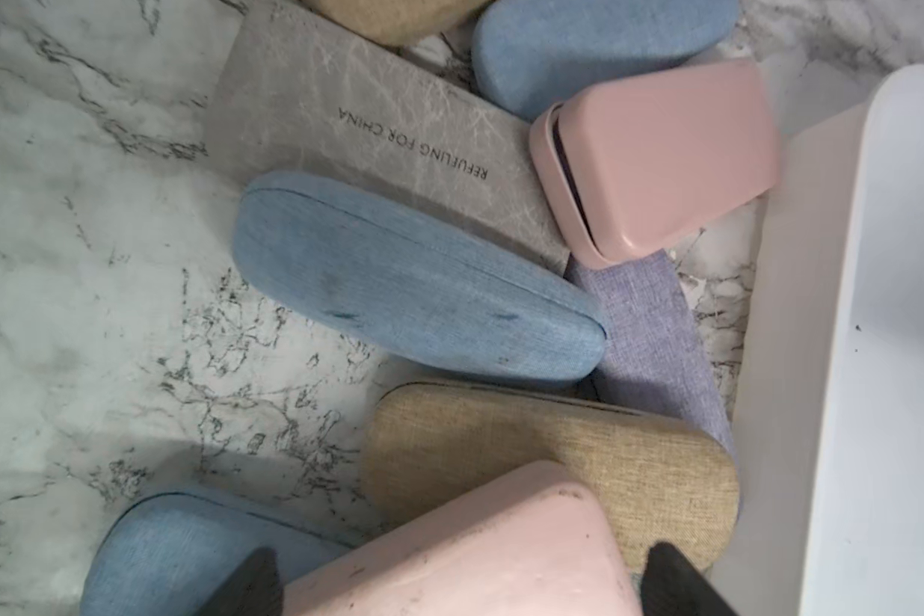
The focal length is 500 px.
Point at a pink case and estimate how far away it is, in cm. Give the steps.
Pixel: (669, 138)
Endpoints: (633, 77), (685, 234)
Span in the image = √((685 - 633)² + (234 - 77)²) = 165 px
Real span ≈ 6.6 cm
Distance = focal length · real span / span in the image = 500 · 6.6 / 165 = 20.0 cm
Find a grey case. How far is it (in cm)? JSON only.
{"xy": [320, 104], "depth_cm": 19.9}
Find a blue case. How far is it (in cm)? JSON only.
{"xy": [644, 4], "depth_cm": 24.6}
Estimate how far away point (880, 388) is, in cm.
32.1
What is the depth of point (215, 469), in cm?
21.2
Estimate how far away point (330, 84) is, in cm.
20.0
